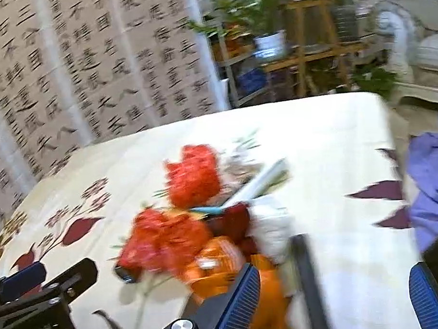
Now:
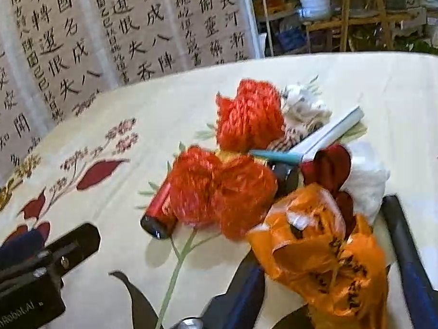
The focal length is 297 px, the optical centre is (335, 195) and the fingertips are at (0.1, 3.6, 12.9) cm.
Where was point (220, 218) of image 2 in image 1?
[170, 264]
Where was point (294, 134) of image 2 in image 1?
[229, 188]
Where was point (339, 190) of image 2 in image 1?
[244, 237]
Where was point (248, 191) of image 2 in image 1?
[188, 241]
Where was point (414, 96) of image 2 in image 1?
[336, 138]
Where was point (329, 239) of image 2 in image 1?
[226, 275]
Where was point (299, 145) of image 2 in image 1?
[232, 198]
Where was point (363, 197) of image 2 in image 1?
[269, 240]
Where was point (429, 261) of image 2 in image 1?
[328, 286]
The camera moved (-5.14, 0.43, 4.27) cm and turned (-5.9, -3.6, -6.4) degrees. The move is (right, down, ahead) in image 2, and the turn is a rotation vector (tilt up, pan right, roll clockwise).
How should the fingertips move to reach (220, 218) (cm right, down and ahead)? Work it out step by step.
Same point in image 1: (170, 264)
Lens distortion: too large to triangulate
Depth by eye ≈ 17.2 cm
Right of the camera ≈ -7.1 cm
Down from the camera ≈ 1.5 cm
From the fingertips = (right, down, depth) − fingertips = (-7.1, 1.5, 17.2) − (0.1, 3.6, 12.9) = (-7.2, -2.1, 4.3) cm
If I closed now, would that point be between the fingertips? no
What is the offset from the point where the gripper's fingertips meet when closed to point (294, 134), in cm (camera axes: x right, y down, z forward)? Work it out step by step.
Same point in image 1: (229, 188)
Lens distortion: too large to triangulate
Depth by eye ≈ 24.4 cm
Right of the camera ≈ -3.5 cm
Down from the camera ≈ -5.1 cm
From the fingertips = (right, down, depth) − fingertips = (-3.5, -5.1, 24.4) − (0.1, 3.6, 12.9) = (-3.6, -8.7, 11.5) cm
If I closed now, would that point be between the fingertips? no
